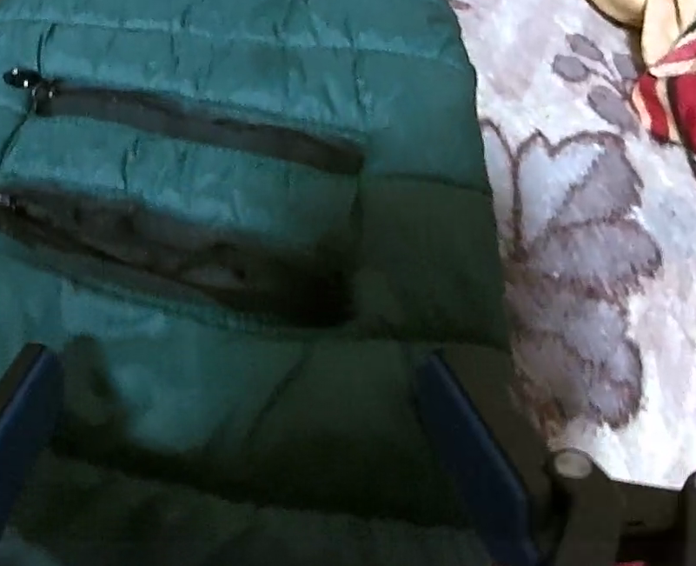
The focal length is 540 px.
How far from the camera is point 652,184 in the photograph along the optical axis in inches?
8.26

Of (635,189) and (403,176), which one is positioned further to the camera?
(635,189)

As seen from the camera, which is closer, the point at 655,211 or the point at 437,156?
the point at 437,156

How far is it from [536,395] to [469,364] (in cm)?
7.2

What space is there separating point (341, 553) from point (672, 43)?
0.945 feet

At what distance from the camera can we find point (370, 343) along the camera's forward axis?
13.2 cm

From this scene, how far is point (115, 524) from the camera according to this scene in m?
0.11

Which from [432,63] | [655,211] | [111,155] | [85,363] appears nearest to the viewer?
[85,363]

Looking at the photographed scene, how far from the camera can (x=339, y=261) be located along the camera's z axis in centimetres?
14.3

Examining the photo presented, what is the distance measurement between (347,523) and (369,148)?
0.343 ft

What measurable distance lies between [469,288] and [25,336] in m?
0.12

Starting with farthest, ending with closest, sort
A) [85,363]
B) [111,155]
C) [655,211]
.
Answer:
[655,211] > [111,155] > [85,363]

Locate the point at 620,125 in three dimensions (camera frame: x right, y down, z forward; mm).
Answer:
(133, -68, 223)

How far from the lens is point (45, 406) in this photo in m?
0.09

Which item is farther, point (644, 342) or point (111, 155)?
point (644, 342)

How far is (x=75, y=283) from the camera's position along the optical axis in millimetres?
124

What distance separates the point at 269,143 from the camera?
0.500ft

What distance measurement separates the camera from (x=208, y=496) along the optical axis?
4.46 inches

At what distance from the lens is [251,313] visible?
13.1 cm

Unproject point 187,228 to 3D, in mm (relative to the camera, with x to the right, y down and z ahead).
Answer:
(-43, -14, 138)

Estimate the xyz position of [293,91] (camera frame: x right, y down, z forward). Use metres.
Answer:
(-0.016, -0.060, 0.159)

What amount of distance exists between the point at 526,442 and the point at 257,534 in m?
0.06

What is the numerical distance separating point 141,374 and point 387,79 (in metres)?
0.12
